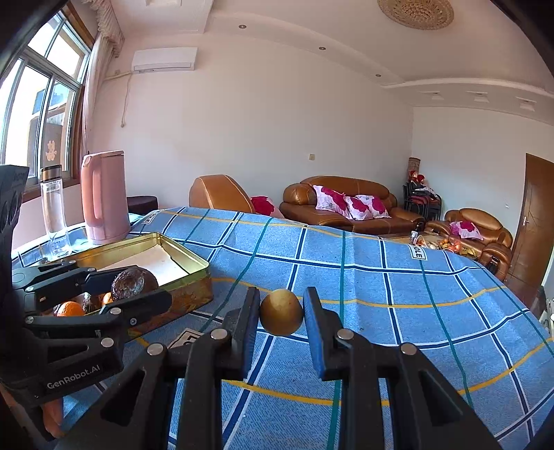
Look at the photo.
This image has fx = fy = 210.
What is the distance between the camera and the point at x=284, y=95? around 2.36 m
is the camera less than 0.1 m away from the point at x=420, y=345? no
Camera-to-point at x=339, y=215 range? around 2.31 m
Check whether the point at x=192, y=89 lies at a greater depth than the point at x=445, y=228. no
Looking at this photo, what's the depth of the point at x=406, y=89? around 2.66 m
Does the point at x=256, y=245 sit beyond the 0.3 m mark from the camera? yes
